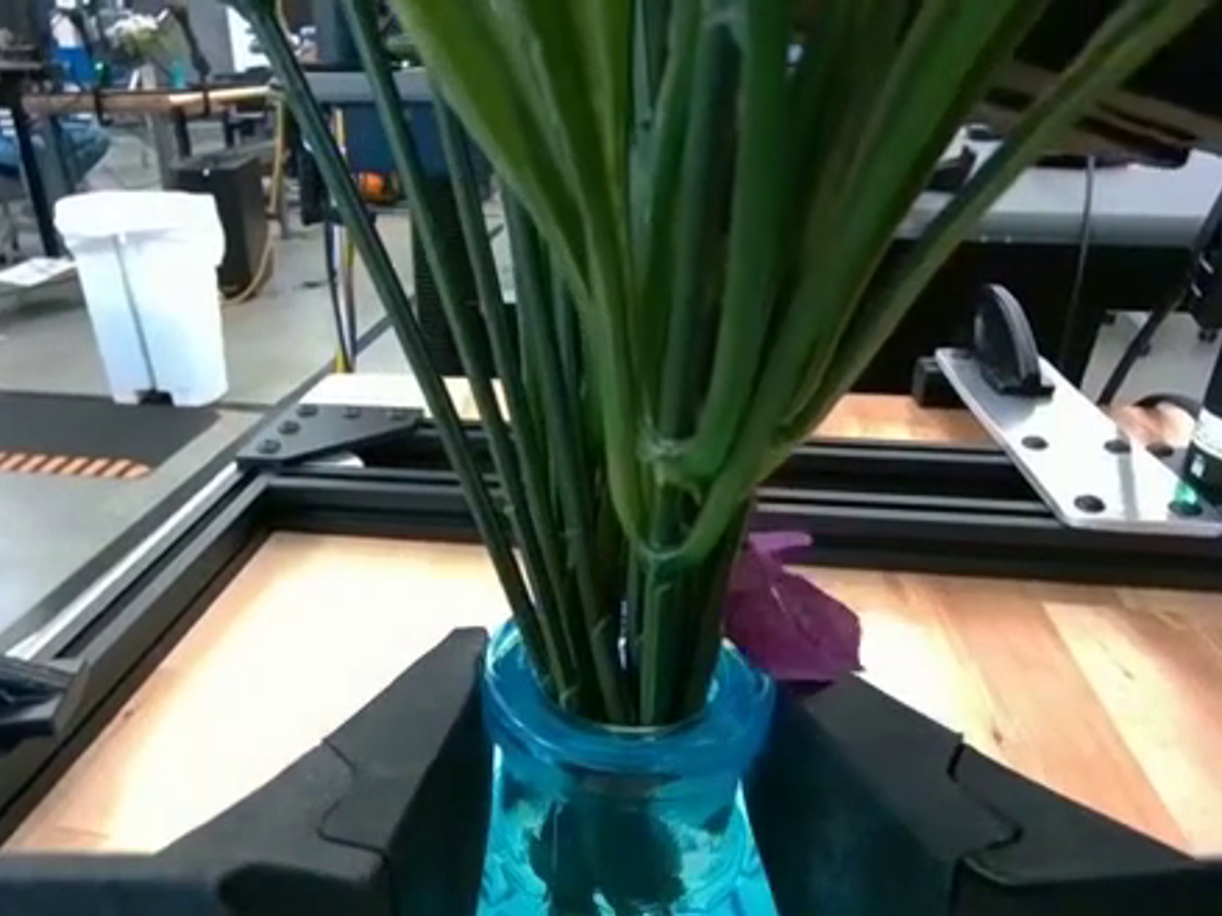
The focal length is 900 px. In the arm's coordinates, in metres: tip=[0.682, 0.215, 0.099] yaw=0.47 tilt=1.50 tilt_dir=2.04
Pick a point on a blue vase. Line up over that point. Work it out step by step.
Blue vase: pixel (616, 817)
Where the gripper would land: below the picture
Error right in the picture ≈ -0.003 m
Error up in the picture ≈ -0.025 m (measured parallel to the ground, though from here the point appears above the landing spot)
Picture right, in the arm's axes = (cos(yaw), sin(yaw)) = (cos(0.47), sin(0.47)) = (0.892, 0.453)
Picture up, in the arm's axes = (-sin(yaw), cos(yaw)) = (-0.453, 0.892)
Move = error right · picture right + error up · picture up = -0.003 · (0.892, 0.453) + (-0.025) · (-0.453, 0.892) = (0.009, -0.024) m
New position = tip + move = (0.682, 0.215) + (0.009, -0.024) = (0.691, 0.191) m
Distance to move = √(0.009² + (-0.024)²) = 0.026 m
Lined up before the move (within 0.02 m)? 0.026 ≥ 0.02, so no
